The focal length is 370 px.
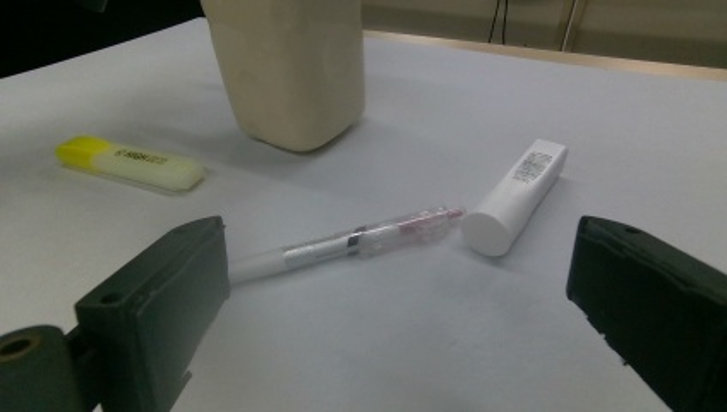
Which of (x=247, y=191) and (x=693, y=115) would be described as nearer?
(x=247, y=191)

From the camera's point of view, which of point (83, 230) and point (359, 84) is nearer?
point (83, 230)

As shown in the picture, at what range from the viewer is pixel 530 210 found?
0.610 feet

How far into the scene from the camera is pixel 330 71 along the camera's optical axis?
0.233 meters

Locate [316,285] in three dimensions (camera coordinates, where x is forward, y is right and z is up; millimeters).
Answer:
(174, -21, -37)

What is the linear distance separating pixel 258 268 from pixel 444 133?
6.71 inches

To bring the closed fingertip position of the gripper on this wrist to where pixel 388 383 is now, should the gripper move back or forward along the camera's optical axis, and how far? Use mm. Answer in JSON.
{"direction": "forward", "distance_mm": 25}

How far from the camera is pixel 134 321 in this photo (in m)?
0.055

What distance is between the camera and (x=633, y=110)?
0.937ft

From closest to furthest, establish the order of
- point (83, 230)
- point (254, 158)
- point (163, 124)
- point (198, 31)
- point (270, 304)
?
point (270, 304)
point (83, 230)
point (254, 158)
point (163, 124)
point (198, 31)

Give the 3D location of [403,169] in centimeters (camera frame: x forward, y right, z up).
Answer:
(24.2, 2.7, 2.4)

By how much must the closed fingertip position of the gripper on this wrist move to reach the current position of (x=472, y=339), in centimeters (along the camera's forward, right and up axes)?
(3.7, 3.5, -4.5)

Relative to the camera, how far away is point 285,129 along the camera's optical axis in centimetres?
24.5

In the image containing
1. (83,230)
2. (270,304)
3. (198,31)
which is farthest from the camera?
(198,31)

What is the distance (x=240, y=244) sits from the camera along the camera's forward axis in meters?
0.198

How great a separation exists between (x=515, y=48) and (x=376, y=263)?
1.360ft

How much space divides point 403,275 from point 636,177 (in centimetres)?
16.0

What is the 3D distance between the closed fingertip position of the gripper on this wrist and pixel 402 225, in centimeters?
7.8

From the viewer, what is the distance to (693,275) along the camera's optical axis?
0.064 m

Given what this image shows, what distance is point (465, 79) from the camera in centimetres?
34.8

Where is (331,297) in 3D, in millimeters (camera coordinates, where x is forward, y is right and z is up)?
(168, -14, -41)

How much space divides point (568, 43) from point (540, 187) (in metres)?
1.421

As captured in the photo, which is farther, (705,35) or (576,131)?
(705,35)

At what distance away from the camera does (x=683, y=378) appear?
6.5cm

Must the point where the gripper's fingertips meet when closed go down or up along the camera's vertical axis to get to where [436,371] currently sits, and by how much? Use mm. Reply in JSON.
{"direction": "down", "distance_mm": 54}

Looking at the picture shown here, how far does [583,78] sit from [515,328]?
11.30 inches

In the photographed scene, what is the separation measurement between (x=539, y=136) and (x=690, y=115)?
120 mm
